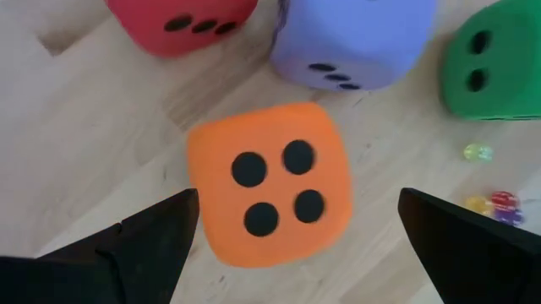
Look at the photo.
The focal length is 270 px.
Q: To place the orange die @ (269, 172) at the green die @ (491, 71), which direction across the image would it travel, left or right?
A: right
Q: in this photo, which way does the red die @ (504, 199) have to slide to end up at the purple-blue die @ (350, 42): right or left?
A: left
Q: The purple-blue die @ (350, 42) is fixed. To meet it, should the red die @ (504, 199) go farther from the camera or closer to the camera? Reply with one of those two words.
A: closer
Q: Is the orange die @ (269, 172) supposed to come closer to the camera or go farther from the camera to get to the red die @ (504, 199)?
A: farther
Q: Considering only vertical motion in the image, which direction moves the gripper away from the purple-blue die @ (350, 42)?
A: down
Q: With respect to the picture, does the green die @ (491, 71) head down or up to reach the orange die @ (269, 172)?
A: down
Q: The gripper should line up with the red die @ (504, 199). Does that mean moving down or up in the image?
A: down
